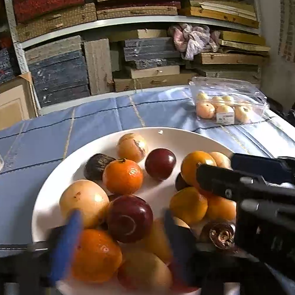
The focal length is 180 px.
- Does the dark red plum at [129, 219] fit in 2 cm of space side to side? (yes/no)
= No.
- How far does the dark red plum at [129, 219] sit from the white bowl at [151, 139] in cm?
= 16.4
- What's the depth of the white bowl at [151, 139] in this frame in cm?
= 27.2
